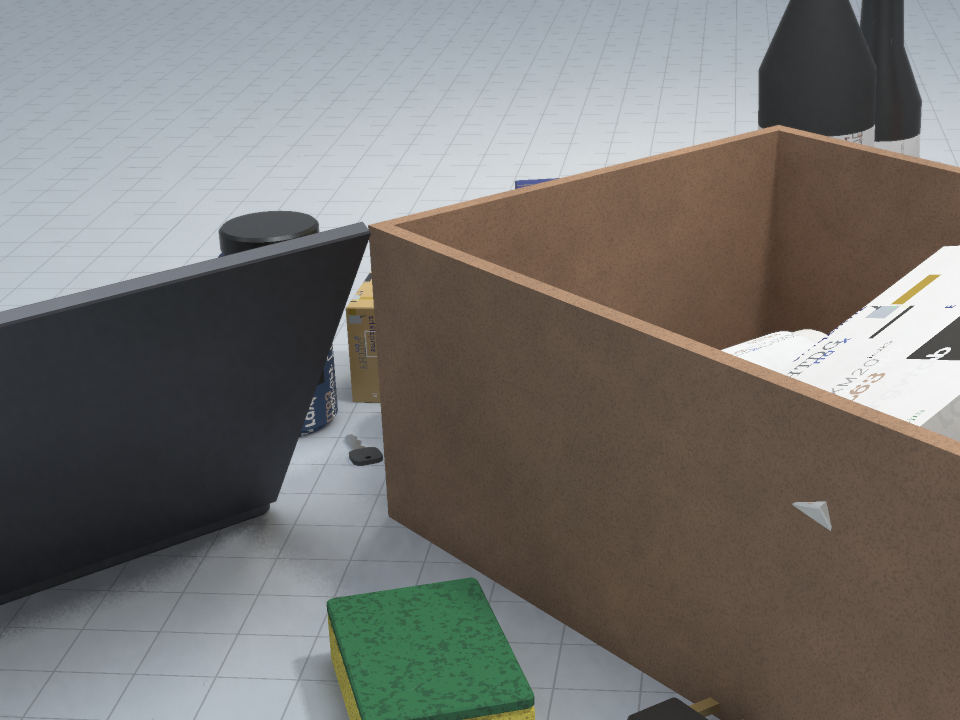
(1) So how far away from us is the spot at (786, 487) in this picture? Report lengths in m. Return JSON.
Solution: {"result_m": 0.714}
(2) Distance of the key seen at (362, 452) from the lens? Report lengths in m. Return JSON.
Solution: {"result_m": 1.070}
(3) The spot at (749, 257) and the spot at (908, 502): which is further from the camera? Return JSON.
Solution: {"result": "spot at (749, 257)"}
(4) how far between the key seen at (362, 452) and the spot at (749, 257)
Report lengths in m. Return JSON.
Solution: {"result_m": 0.266}
(5) Depth ordering question: the spot at (630, 270) in front of the spot at (408, 55) relative to the camera? Return JSON.
Solution: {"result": true}
(6) Please determine how far apart the spot at (908, 502) and the spot at (408, 55) are. Report lengths in m. Return JSON.
Solution: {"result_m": 1.611}
(7) Camera-to-spot at (740, 120) range? Report lengths in m. Return JSON.
Solution: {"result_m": 1.810}
